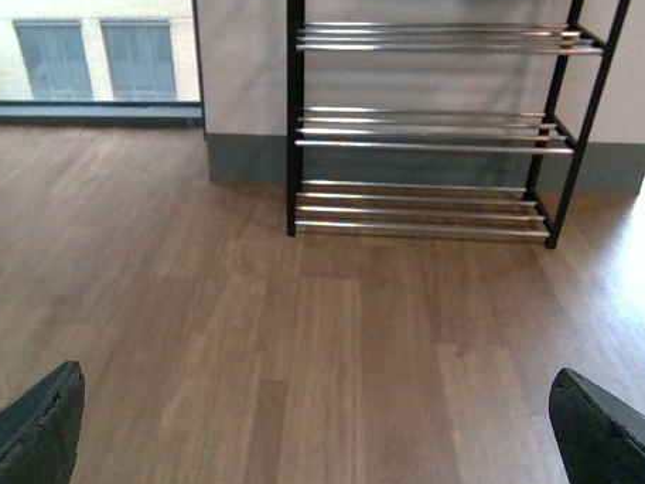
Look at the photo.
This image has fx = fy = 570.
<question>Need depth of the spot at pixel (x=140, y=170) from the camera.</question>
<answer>134.7cm</answer>
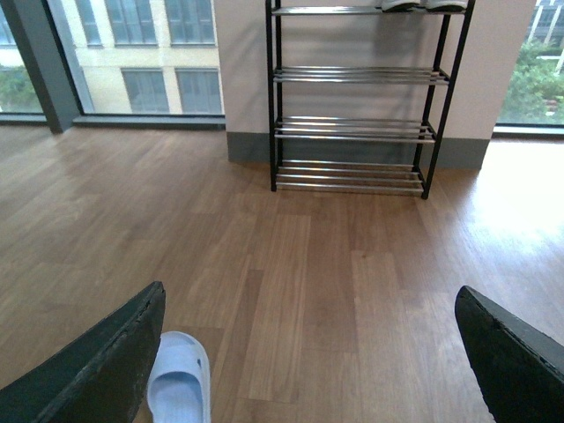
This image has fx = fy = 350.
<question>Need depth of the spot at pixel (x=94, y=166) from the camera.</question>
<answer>134.5cm</answer>
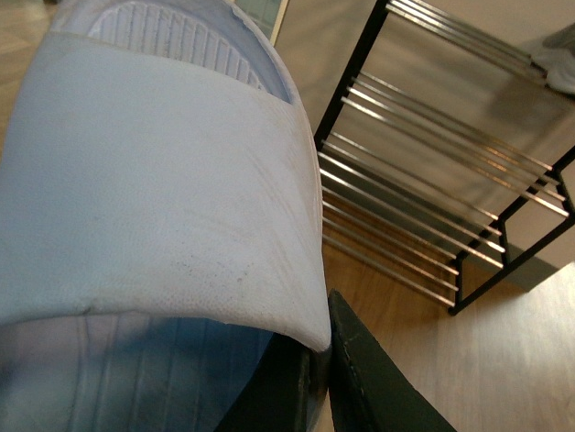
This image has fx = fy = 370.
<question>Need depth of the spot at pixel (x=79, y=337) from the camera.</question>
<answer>10.4cm</answer>
